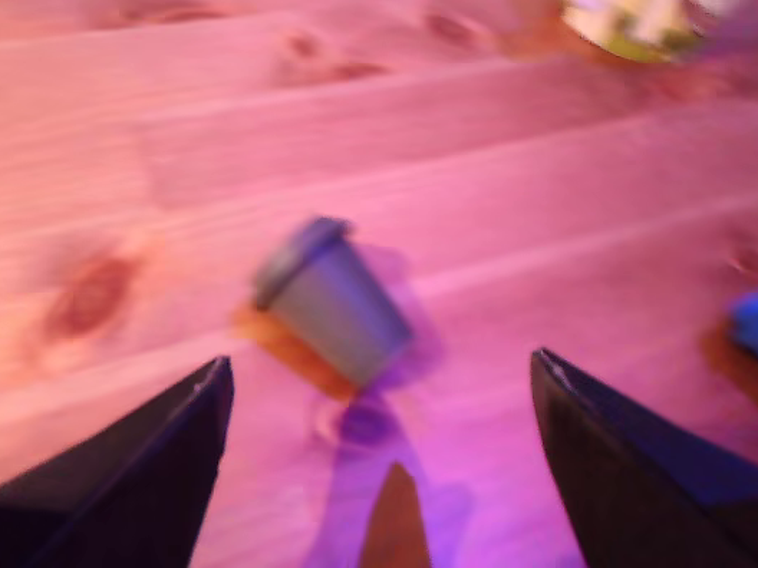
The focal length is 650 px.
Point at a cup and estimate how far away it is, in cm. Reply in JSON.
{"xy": [315, 284], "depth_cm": 16.8}
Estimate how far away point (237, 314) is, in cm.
19.1
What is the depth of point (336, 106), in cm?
24.9
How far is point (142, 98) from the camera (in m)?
0.237
